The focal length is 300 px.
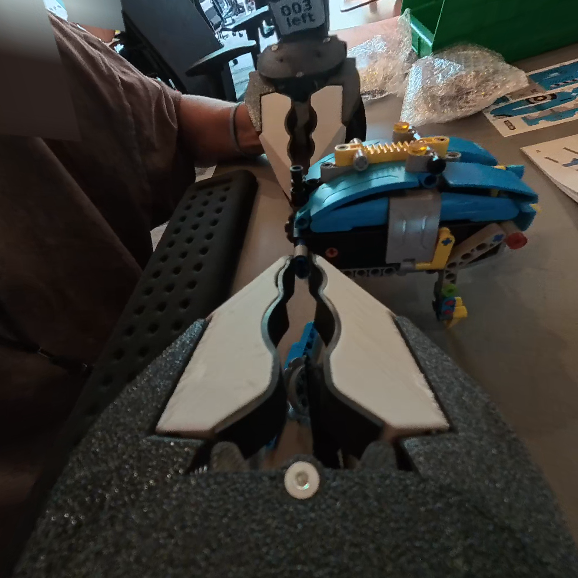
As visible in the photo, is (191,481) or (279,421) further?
(279,421)

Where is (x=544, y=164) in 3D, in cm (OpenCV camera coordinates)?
(22.9, -11.0, 25.3)

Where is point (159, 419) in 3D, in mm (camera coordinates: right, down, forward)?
(-28, 29, 67)

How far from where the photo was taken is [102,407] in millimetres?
220

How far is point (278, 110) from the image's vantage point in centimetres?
23.0

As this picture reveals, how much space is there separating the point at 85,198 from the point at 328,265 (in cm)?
30.0

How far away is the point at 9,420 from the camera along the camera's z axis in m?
0.240

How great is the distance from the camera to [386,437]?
0.062 meters

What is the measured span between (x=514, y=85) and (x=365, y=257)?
290mm

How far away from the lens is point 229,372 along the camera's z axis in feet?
0.255

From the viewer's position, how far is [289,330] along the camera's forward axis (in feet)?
0.771

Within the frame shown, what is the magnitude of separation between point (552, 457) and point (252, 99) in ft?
0.980

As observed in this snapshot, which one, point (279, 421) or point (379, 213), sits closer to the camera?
point (279, 421)

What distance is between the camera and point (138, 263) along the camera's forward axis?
405mm

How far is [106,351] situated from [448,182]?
0.892ft

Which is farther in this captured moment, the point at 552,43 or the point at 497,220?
the point at 552,43

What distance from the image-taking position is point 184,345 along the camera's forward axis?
0.086 metres
